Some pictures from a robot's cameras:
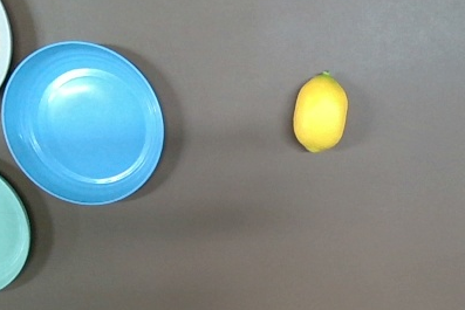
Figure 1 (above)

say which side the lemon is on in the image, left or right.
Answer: right
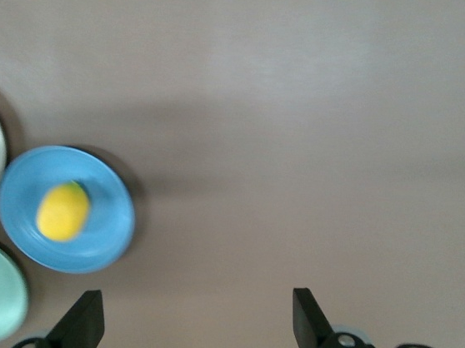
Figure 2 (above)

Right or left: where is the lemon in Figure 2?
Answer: left
